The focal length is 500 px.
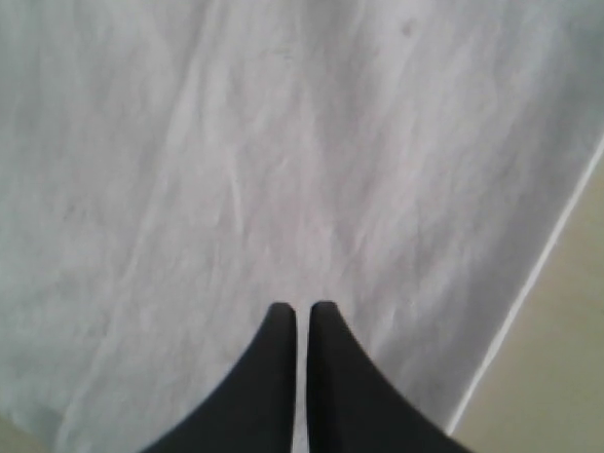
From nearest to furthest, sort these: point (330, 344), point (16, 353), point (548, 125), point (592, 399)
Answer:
point (330, 344) < point (548, 125) < point (592, 399) < point (16, 353)

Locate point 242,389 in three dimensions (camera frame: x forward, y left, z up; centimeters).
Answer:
(8.1, 0.9, -2.6)

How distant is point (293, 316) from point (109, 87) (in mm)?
102

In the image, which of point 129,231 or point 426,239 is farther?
point 129,231

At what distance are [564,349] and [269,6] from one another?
0.438 feet

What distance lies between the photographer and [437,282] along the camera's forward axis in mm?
153

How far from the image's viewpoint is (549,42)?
0.420 ft

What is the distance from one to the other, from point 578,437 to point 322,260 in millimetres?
96

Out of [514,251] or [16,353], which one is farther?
[16,353]

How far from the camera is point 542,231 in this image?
5.58 inches

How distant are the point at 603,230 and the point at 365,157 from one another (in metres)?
0.069

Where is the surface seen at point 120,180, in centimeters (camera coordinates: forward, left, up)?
(17.0, 6.1, 1.5)

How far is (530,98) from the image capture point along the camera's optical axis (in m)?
0.132

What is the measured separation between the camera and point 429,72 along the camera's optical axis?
0.447 feet

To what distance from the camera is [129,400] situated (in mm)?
193

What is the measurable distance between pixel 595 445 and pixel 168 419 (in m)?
0.143

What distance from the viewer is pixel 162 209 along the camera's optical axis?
169 millimetres

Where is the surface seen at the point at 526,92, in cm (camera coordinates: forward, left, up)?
(13.2, -5.9, 3.5)

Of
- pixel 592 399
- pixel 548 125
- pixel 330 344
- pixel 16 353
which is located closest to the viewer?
pixel 330 344

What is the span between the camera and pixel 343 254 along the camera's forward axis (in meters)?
0.158

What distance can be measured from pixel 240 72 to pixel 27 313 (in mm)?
125

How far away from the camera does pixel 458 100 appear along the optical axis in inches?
5.38

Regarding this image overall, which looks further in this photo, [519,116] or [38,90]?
[38,90]
